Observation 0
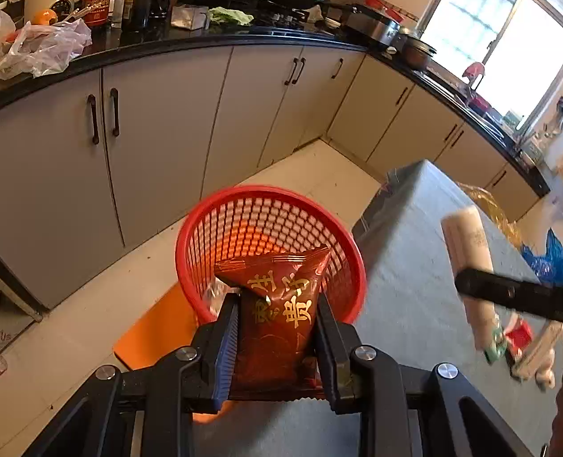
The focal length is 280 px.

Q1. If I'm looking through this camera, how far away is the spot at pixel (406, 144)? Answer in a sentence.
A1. From the lens, the spot at pixel (406, 144) is about 155.7 centimetres away.

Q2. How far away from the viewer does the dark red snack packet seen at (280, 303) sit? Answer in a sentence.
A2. The depth at the dark red snack packet seen at (280, 303) is 10.0 centimetres.

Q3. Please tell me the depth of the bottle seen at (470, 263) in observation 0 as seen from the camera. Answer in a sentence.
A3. The bottle seen at (470, 263) in observation 0 sits 14.3 centimetres from the camera.

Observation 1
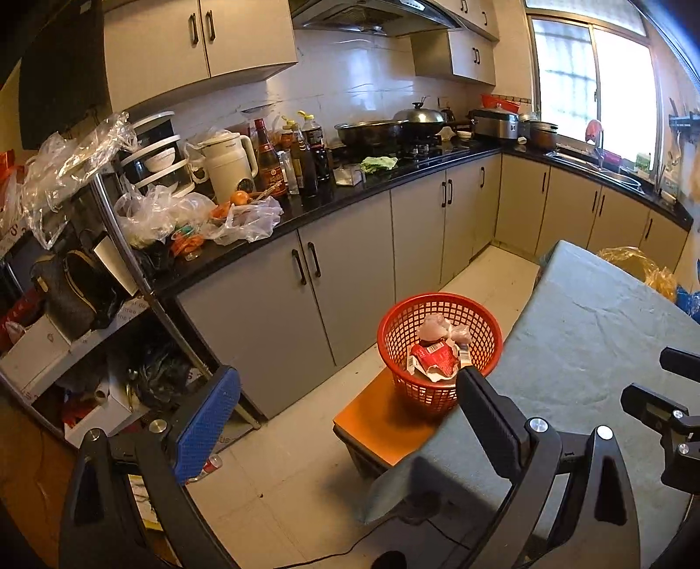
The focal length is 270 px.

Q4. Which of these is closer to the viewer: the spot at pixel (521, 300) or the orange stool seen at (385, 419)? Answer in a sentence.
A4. When the spot at pixel (521, 300) and the orange stool seen at (385, 419) are compared by distance to the camera, the closer is the orange stool seen at (385, 419).

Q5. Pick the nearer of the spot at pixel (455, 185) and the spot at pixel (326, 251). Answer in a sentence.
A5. Of the spot at pixel (455, 185) and the spot at pixel (326, 251), nearest the camera position is the spot at pixel (326, 251).

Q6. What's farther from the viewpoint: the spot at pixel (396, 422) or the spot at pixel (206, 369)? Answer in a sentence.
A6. Between the spot at pixel (396, 422) and the spot at pixel (206, 369), the one lying at greater depth is the spot at pixel (206, 369).

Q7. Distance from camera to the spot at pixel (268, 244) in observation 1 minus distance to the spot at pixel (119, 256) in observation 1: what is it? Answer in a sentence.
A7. Subtracting the depth of the spot at pixel (119, 256) in observation 1 from that of the spot at pixel (268, 244) in observation 1 gives 24.2 centimetres.

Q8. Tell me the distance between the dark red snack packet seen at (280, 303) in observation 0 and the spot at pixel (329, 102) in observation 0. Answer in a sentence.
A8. Between the dark red snack packet seen at (280, 303) in observation 0 and the spot at pixel (329, 102) in observation 0, the distance is 165.2 centimetres.

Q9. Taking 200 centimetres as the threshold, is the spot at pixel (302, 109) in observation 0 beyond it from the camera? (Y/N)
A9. N

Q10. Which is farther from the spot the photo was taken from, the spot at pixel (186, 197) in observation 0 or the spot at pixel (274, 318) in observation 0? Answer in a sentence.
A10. Of the spot at pixel (186, 197) in observation 0 and the spot at pixel (274, 318) in observation 0, the one sitting further away is the spot at pixel (186, 197) in observation 0.

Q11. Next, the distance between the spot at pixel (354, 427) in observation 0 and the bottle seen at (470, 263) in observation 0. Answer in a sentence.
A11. A straight line from the spot at pixel (354, 427) in observation 0 to the bottle seen at (470, 263) in observation 0 would be 17.5 centimetres long.

